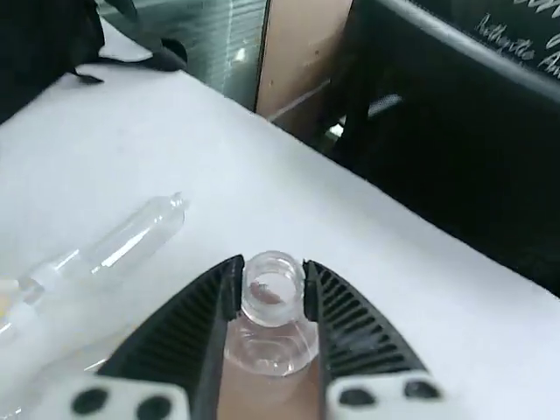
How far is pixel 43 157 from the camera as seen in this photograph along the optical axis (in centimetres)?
42.8

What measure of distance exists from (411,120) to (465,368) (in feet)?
1.050

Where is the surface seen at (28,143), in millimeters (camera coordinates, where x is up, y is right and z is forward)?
(73, -288, 437)

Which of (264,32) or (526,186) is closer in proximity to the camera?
(526,186)

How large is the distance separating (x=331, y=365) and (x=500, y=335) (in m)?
0.373

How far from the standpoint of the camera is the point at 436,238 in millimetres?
457

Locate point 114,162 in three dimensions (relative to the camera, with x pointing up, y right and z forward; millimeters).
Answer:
(54, -195, 443)

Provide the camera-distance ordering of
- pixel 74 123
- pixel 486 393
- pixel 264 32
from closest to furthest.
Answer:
pixel 486 393 → pixel 74 123 → pixel 264 32

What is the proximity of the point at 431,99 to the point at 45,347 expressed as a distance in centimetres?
47.3

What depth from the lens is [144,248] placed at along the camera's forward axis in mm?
376

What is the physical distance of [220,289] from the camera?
0.381 ft

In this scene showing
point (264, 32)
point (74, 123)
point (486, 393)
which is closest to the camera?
point (486, 393)

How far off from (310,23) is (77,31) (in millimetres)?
796

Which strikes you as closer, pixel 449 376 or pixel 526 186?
pixel 449 376

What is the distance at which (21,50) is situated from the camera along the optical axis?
0.466 metres

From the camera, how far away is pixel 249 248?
401 mm

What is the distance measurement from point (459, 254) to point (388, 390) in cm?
41.3

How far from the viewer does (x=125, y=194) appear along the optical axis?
0.417 meters

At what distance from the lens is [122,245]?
37.2cm

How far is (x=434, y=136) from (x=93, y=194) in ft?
1.387

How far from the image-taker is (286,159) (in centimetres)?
50.0

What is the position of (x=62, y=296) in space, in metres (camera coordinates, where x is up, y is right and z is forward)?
(-0.072, -0.190, 0.333)

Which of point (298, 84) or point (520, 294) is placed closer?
point (520, 294)
